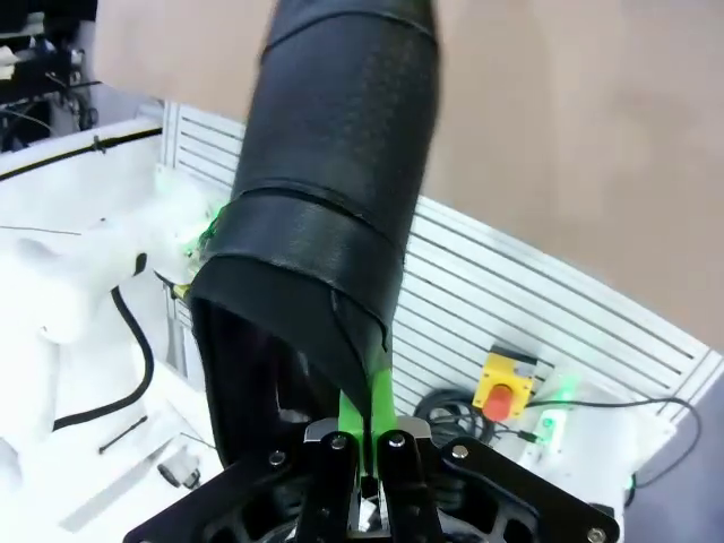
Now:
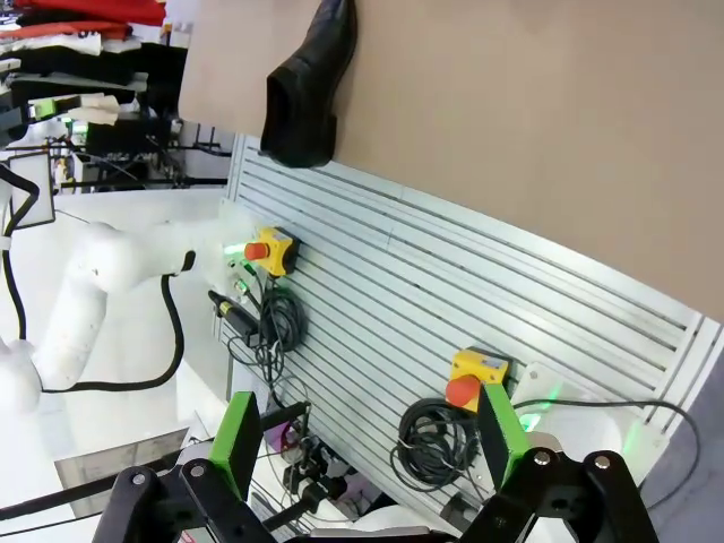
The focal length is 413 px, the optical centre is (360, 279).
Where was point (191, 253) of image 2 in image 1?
[142, 256]
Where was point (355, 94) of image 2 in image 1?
hidden
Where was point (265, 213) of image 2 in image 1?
[217, 184]
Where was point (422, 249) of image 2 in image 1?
[434, 243]
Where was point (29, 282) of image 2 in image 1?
out of view
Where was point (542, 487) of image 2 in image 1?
on the gripper
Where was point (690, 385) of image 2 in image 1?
[699, 385]
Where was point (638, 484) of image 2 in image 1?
[645, 462]
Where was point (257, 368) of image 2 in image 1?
hidden
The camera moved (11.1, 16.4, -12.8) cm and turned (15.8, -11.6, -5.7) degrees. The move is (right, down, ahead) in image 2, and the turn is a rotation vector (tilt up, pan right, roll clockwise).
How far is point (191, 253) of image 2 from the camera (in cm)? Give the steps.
In image 1: (142, 256)
Lens distortion: too large to triangulate
Depth by eye ≈ 81.0 cm
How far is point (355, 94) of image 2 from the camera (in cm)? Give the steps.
In image 1: hidden, so can't triangulate
Depth by eye ≈ 51.9 cm
